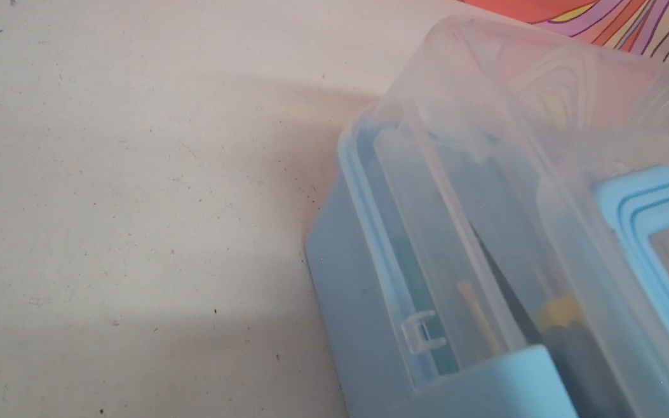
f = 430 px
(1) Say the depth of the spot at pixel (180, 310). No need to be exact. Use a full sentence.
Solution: The range from the camera to the spot at pixel (180, 310) is 184 mm.
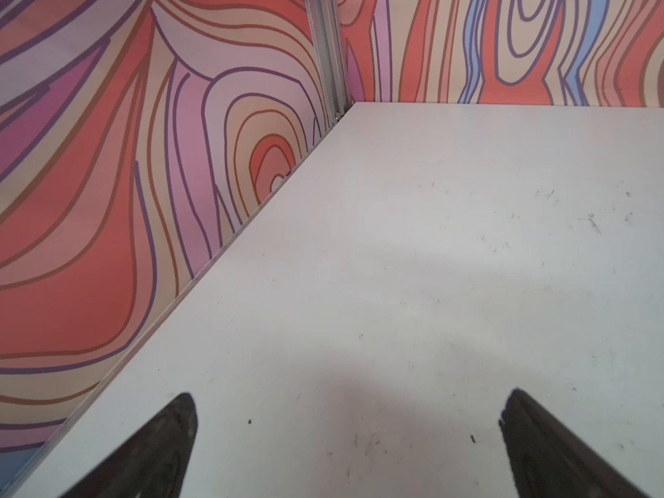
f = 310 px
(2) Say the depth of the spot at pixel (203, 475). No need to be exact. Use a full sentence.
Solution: The range from the camera to the spot at pixel (203, 475) is 186 mm.
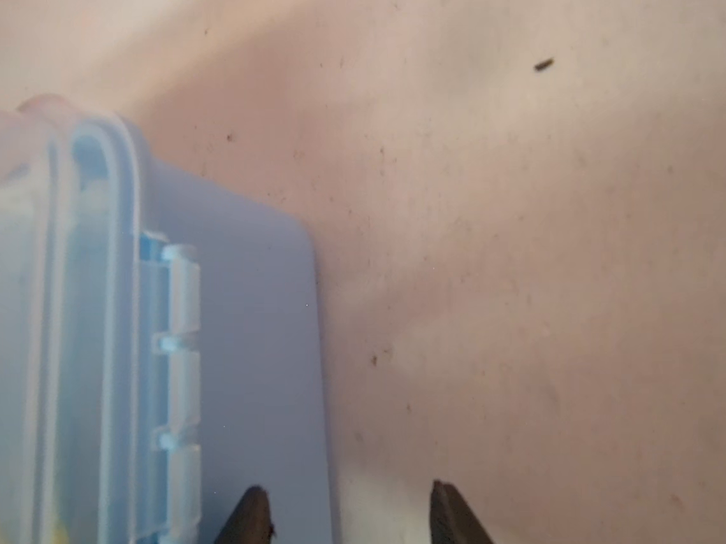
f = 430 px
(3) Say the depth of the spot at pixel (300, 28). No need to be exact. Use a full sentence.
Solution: The range from the camera to the spot at pixel (300, 28) is 159 mm.
